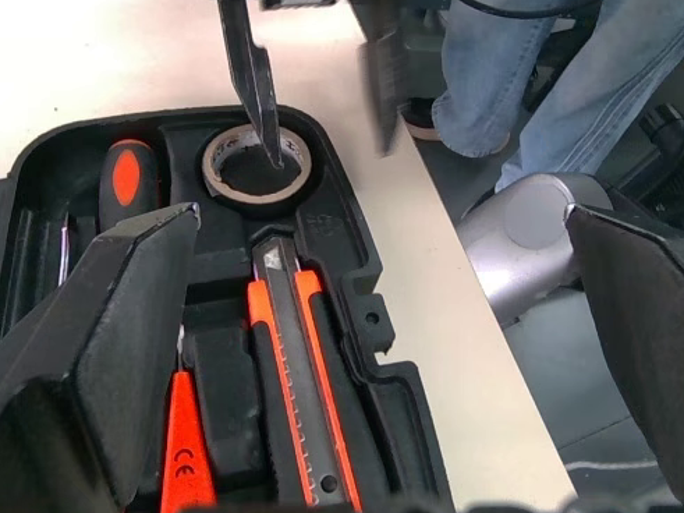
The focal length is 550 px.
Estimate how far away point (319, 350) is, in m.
0.195
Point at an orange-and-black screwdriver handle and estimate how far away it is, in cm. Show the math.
Pixel: (127, 187)
Endpoints: (99, 185), (158, 185)
Span in the image = 158 - 99 = 59 px
Physical span ≈ 2.4 cm
Distance = focal length · physical span / span in the image = 550 · 2.4 / 59 = 22.4 cm
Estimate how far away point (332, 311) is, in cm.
20.9
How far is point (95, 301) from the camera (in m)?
0.067
